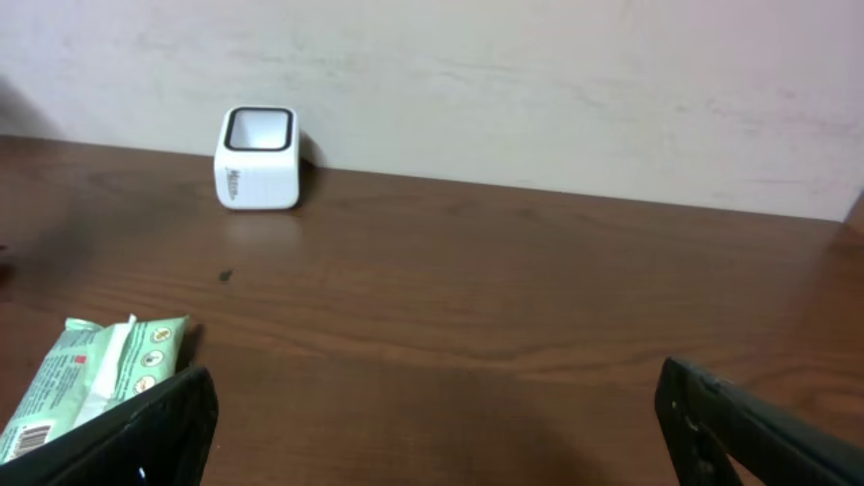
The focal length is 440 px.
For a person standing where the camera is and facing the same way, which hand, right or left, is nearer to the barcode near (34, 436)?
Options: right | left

left

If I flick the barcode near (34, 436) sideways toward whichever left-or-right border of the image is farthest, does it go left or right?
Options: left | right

right

